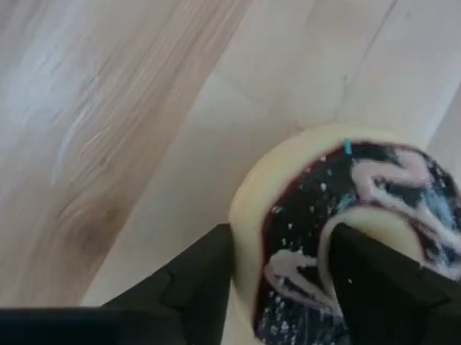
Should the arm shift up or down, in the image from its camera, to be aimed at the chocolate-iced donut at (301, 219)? up
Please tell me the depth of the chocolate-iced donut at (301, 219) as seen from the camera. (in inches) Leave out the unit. 3.6
